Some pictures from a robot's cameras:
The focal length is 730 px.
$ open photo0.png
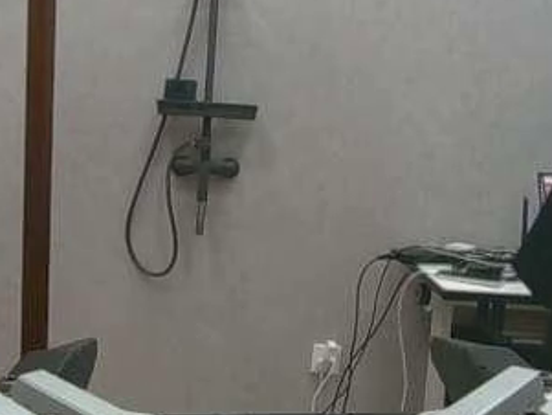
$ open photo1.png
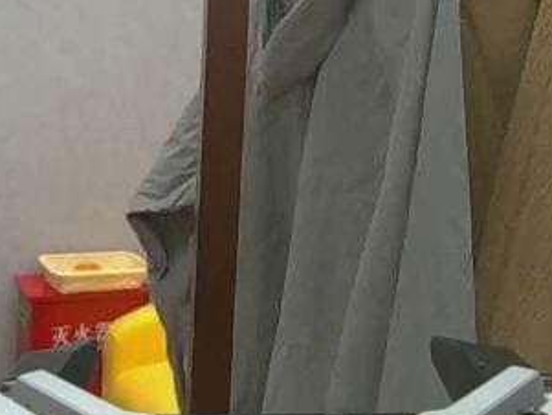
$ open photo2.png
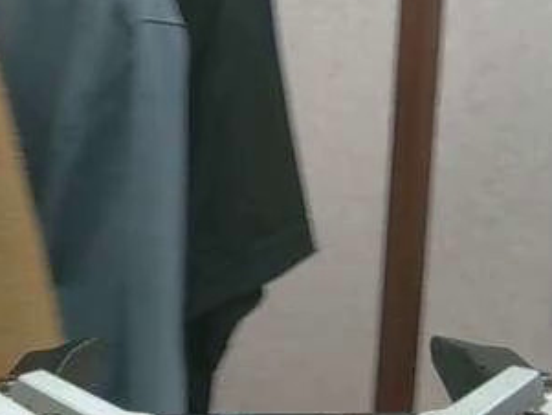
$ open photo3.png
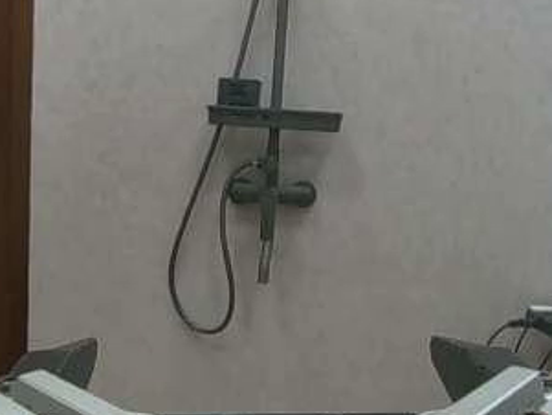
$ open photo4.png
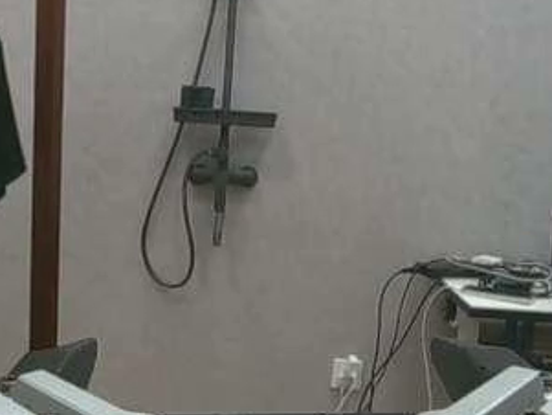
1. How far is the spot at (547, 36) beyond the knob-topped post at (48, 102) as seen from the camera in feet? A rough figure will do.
3 ft
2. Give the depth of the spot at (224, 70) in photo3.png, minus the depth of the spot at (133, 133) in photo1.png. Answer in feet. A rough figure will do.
-2 ft
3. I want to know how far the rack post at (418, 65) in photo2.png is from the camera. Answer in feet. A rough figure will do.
3 ft
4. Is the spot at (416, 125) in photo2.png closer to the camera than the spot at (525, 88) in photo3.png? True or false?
True
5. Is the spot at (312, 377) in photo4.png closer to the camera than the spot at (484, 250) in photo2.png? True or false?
False
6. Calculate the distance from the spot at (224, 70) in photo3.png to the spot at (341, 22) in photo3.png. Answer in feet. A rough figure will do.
1 ft
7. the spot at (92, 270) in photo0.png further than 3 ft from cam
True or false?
True
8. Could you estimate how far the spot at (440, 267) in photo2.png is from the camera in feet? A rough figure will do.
5 ft
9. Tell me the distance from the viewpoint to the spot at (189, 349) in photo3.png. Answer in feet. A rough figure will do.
6 ft
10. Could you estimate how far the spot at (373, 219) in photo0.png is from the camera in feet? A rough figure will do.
7 ft
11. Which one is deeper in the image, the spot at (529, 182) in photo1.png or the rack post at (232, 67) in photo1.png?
The rack post at (232, 67) in photo1.png
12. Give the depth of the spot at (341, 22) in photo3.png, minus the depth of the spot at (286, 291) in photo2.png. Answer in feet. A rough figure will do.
-1 ft
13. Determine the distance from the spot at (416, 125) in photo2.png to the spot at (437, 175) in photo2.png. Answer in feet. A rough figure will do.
3 ft
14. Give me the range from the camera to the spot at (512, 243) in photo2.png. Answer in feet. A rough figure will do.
5 ft
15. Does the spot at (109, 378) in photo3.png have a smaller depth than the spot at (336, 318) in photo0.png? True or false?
True
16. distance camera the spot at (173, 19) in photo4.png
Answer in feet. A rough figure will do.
7 ft
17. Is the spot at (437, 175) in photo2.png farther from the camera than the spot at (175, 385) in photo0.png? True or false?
False
